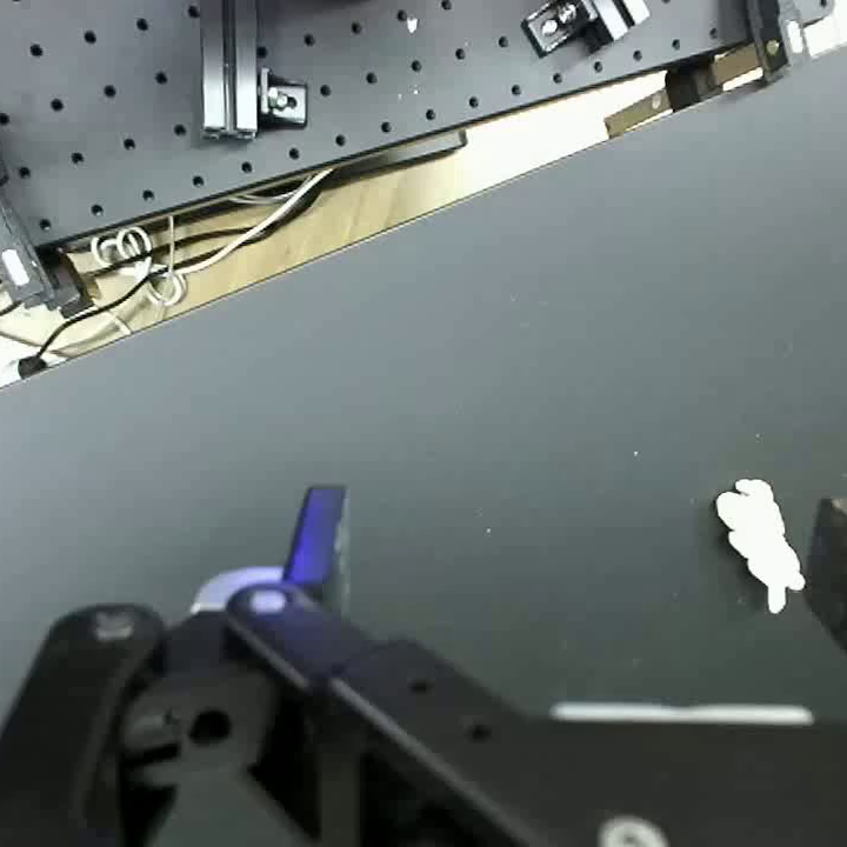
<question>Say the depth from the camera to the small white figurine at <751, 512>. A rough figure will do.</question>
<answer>Somewhere near 25 in.</answer>
